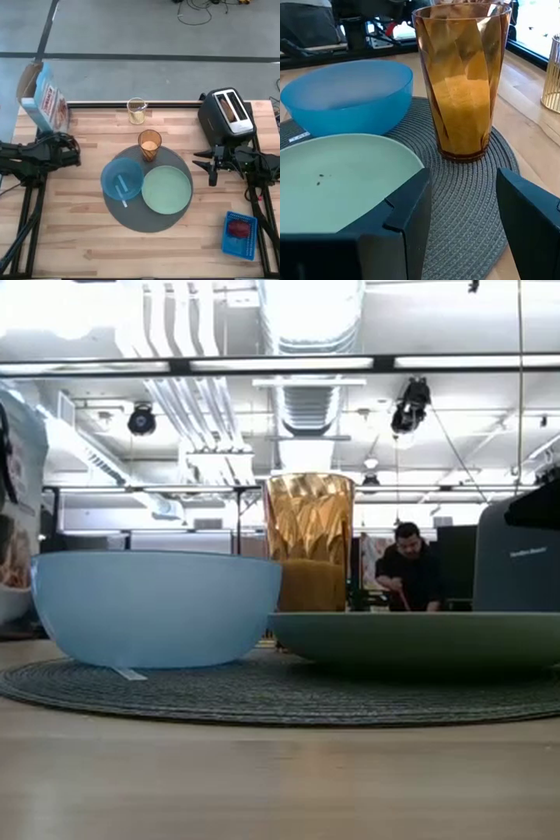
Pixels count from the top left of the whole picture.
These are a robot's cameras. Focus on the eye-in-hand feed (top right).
[request] How far ahead, along the approach direction, is the plate at pixel [315, 182] from the gripper fingers?
A: 14 cm
B: 7 cm
[reply] A
[request] The plate at pixel [315, 182], left or right of the fingertips, and how much?
A: 16 cm to the right
B: 16 cm to the left
[reply] B
